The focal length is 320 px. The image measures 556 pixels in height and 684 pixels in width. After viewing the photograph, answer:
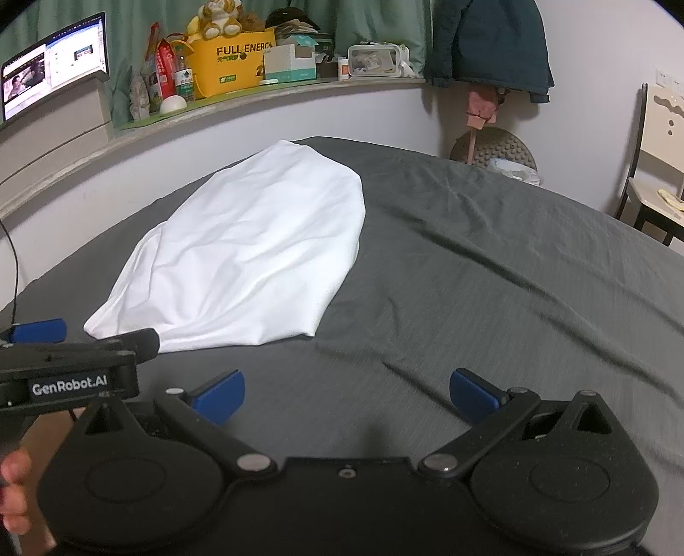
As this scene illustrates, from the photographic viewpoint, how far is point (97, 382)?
0.10 m

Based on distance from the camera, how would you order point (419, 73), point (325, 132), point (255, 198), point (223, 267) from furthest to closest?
point (419, 73)
point (325, 132)
point (255, 198)
point (223, 267)

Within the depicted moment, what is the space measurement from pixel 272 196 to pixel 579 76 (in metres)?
1.72

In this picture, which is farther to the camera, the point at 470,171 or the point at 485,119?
the point at 485,119

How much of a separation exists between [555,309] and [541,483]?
0.958ft

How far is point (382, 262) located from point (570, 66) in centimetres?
169.8

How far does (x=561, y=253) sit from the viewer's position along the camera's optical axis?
1.167 feet

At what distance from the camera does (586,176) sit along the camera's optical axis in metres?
1.28

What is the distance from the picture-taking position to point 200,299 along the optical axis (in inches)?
11.10

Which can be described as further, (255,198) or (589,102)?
(589,102)

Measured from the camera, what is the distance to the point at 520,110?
4.324 feet

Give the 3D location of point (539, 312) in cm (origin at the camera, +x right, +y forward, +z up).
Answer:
(19.0, 27.7, -1.4)

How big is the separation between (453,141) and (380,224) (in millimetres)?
1546

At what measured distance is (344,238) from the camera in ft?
1.05

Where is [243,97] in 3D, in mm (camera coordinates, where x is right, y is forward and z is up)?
(-238, 595, 457)

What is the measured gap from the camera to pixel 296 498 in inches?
1.92

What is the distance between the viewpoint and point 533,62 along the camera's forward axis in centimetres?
89.7

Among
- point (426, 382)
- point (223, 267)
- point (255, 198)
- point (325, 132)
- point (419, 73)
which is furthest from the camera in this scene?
point (419, 73)

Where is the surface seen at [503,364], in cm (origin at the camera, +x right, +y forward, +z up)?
(12.7, 23.5, -5.4)

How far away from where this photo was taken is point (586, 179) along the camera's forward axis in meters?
1.29

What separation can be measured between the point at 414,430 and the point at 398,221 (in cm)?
29.0

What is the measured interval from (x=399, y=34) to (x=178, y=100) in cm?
105.3

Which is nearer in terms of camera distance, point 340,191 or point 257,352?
point 257,352
